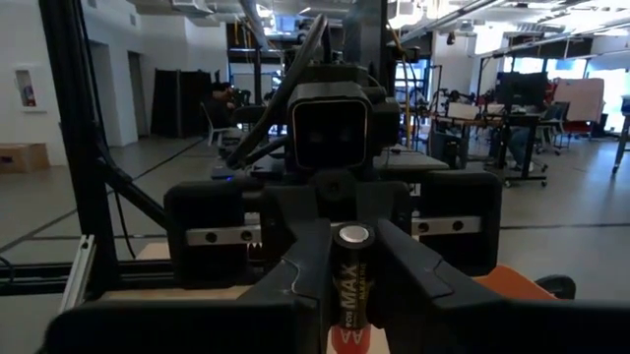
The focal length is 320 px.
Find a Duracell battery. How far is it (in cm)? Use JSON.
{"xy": [355, 236], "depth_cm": 9.5}
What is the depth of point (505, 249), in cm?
254.6
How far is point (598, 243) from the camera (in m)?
2.660
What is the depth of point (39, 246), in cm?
243.7
